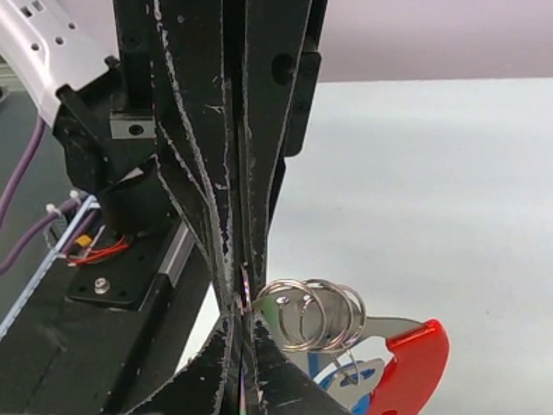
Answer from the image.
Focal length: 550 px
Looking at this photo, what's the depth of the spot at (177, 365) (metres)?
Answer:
0.404 metres.
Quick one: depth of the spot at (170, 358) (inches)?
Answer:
16.2 inches.
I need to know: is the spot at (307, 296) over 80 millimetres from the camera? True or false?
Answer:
True.
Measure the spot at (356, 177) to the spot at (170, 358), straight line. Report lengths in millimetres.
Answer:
245 millimetres.
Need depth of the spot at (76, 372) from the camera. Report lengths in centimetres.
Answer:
40.0 centimetres.
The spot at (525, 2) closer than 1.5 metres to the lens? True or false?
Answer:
True.
